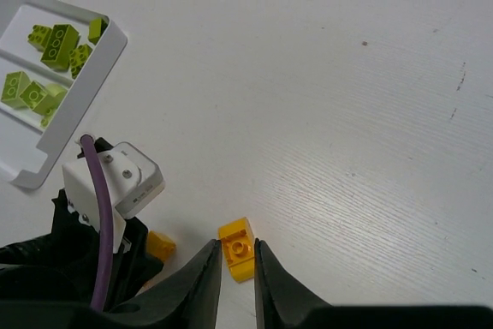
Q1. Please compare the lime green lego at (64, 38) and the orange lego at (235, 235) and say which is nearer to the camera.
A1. the orange lego

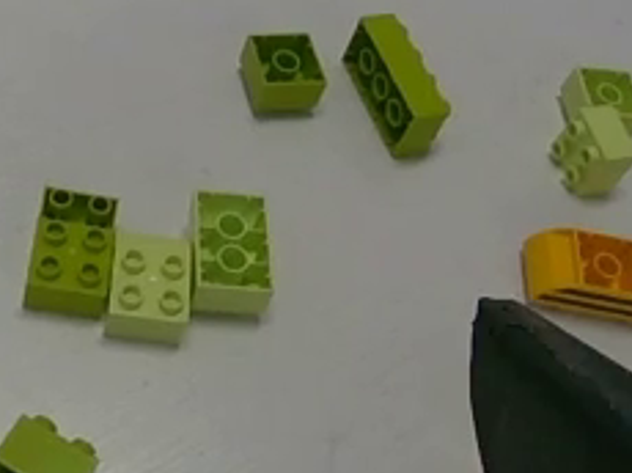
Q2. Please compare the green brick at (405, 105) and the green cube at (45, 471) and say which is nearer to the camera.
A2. the green cube

